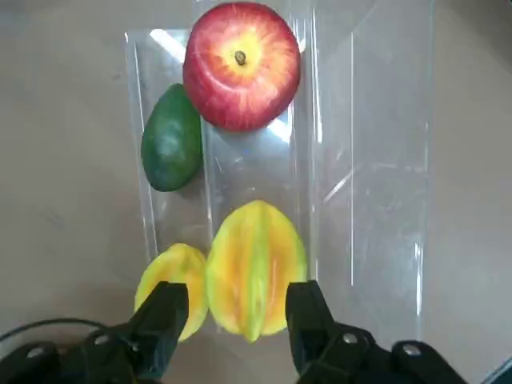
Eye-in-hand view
the green fruit seen at (x=170, y=147) grasp width (inches) ... 2.0
est. length of the green fruit seen at (x=170, y=147) (inches) ... 3.7
the red apple seen at (x=242, y=65) range from camera (inches) ... 7.1
measured distance the green fruit seen at (x=170, y=147) to the red apple seen at (x=242, y=65) (inches) ... 4.4
